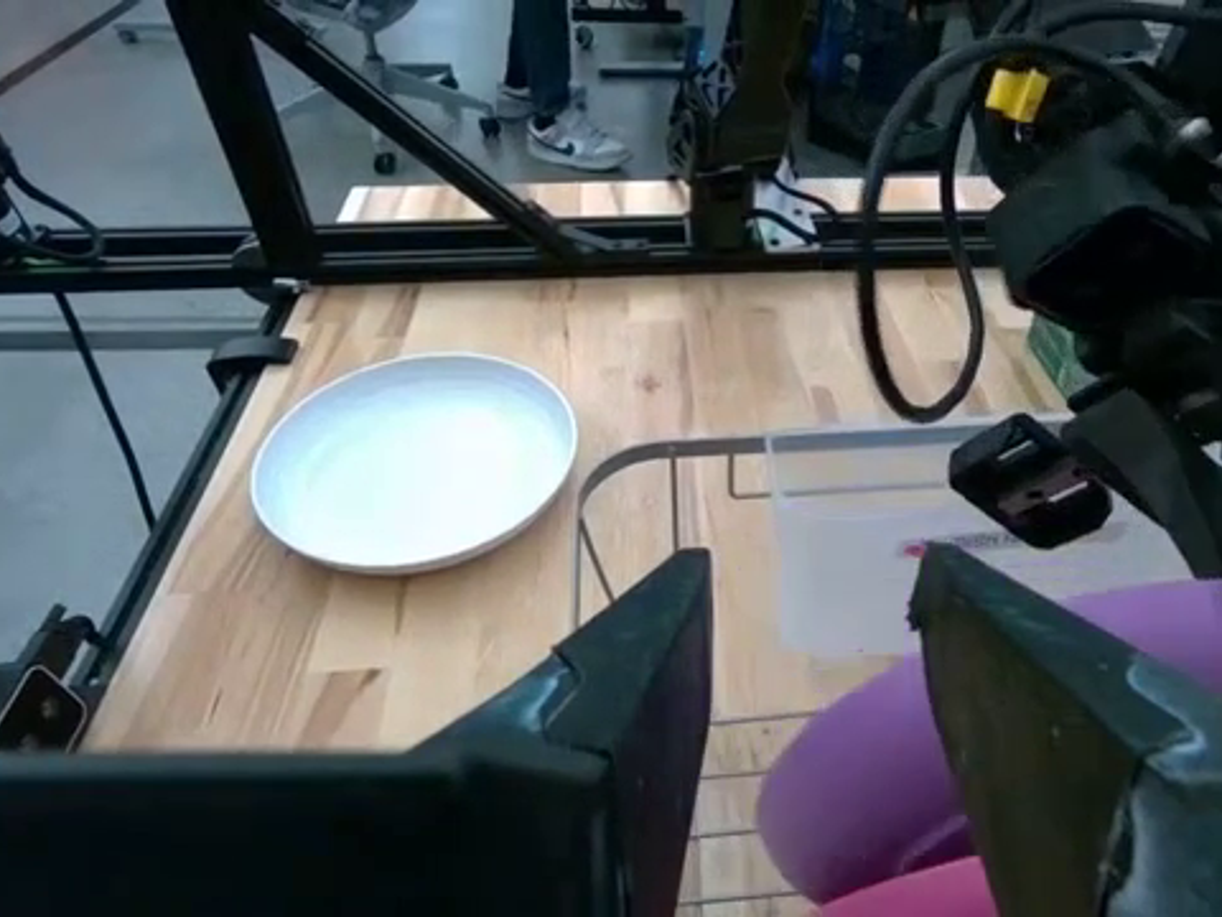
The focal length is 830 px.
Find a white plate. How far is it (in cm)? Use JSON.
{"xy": [416, 459], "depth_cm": 53.5}
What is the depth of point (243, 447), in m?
0.548
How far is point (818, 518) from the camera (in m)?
0.512
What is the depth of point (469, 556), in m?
0.468
